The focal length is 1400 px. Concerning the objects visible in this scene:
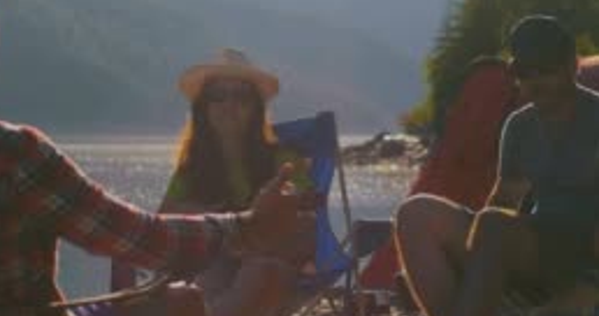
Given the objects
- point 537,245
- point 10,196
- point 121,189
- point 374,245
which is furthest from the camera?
point 121,189

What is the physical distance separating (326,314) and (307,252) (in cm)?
351

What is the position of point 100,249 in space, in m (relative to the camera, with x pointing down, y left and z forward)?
(0.19, 0.42, 2.98)

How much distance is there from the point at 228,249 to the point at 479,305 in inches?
64.4

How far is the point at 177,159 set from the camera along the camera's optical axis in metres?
5.76

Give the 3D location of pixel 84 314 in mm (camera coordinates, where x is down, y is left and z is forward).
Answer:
(390, 535, 3510)

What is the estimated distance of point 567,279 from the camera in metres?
4.74

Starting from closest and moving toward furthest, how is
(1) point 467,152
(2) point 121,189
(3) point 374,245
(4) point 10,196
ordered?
(4) point 10,196 → (3) point 374,245 → (1) point 467,152 → (2) point 121,189

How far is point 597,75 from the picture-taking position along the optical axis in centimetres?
883

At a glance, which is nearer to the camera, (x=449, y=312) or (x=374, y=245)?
(x=449, y=312)

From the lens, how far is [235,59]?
19.3ft

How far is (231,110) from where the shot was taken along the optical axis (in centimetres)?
570

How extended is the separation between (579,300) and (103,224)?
2.36 meters

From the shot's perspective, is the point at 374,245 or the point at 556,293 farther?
the point at 374,245

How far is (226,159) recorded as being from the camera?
18.7ft

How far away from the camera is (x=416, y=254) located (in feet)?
16.0

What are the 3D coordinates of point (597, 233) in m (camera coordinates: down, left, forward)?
(0.24, -0.97, 4.58)

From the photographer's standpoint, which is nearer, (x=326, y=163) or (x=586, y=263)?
(x=586, y=263)

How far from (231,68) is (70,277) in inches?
542

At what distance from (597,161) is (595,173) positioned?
0.04 meters

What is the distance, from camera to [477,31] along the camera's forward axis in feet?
155

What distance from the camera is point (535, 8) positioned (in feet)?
159

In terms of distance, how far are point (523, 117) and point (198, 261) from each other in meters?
2.36
